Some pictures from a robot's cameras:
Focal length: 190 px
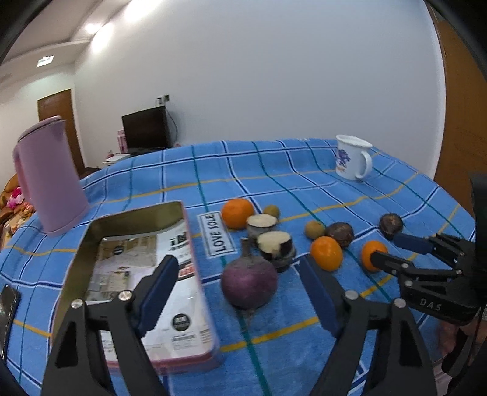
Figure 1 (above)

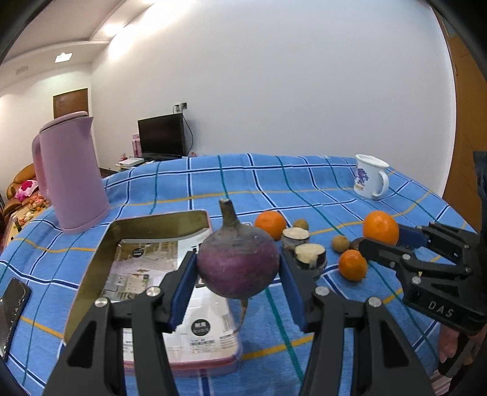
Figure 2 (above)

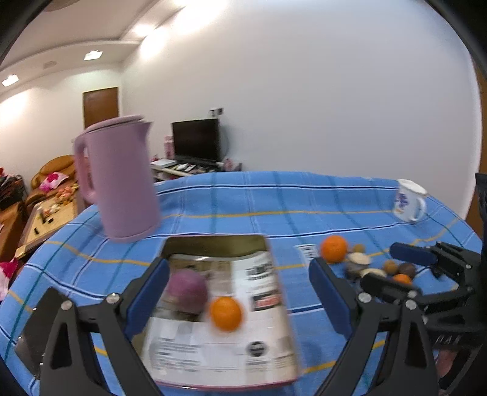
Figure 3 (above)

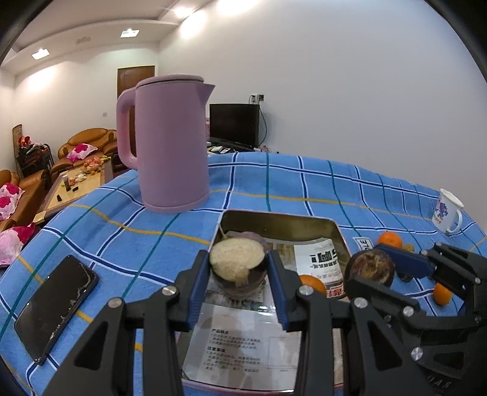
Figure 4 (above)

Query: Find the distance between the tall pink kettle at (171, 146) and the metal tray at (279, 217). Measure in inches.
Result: 7.5
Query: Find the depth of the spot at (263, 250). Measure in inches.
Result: 4.7
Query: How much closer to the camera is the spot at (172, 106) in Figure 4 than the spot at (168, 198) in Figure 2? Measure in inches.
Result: 6.1
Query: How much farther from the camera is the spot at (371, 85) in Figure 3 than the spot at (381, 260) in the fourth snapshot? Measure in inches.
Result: 29.7
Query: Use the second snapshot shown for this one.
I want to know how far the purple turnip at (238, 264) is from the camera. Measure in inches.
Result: 3.7
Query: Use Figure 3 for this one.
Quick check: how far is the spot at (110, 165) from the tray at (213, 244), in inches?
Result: 8.6
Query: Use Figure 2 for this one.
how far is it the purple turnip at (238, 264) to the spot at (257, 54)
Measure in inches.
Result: 65.0
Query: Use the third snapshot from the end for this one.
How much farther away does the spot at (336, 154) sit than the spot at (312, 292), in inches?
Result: 44.9
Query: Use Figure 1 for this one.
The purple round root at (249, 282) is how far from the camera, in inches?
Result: 5.5
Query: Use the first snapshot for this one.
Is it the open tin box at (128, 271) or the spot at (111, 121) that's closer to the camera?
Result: open tin box at (128, 271)
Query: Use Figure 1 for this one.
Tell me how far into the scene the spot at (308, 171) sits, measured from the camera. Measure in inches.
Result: 17.4
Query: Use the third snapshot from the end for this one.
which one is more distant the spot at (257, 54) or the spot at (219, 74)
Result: spot at (219, 74)
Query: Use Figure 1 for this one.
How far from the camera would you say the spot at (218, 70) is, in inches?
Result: 48.6
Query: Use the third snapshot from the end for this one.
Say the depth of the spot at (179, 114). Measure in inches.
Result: 62.4
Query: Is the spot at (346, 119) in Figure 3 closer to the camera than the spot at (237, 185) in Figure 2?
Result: no
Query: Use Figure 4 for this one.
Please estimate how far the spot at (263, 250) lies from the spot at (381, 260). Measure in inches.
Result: 3.5
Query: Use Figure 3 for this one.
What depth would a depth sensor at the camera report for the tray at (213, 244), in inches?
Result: 10.6
